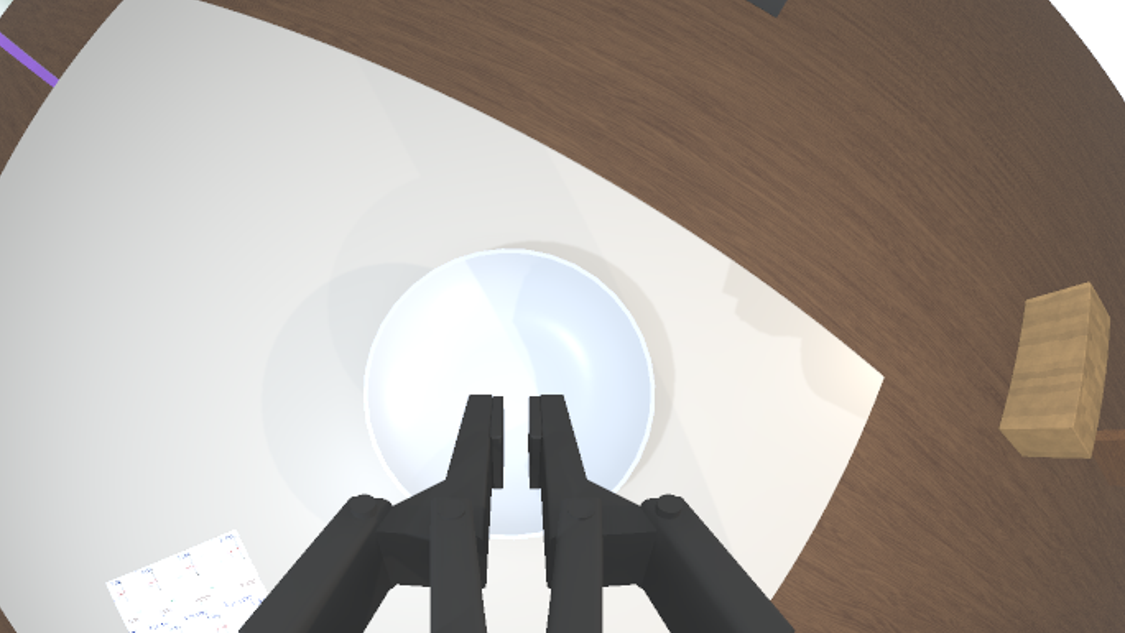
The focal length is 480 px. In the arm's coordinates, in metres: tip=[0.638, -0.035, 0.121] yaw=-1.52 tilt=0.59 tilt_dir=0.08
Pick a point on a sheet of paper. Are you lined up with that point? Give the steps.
Sheet of paper: at (201, 627)
Going straight down, the gripper lands at: (522, 410)
Offset right in the image ≈ -0.286 m
Offset up in the image ≈ -0.211 m
Image right, in the arm's axes = (cos(yaw), sin(yaw)) = (cos(-1.52), sin(-1.52)) = (0.051, -0.999)
Image up, in the arm's axes = (-sin(yaw), cos(yaw)) = (0.999, 0.051)
Move = offset right · image right + offset up · image up = -0.286 · (0.051, -0.999) + (-0.211) · (0.999, 0.051) = (-0.225, 0.275) m
New position = tip + move = (0.638, -0.035) + (-0.225, 0.275) = (0.413, 0.240) m
Distance to move = √((-0.225)² + 0.275²) = 0.355 m
Lined up (within 0.02 m)? 0.355 ≥ 0.02, so no
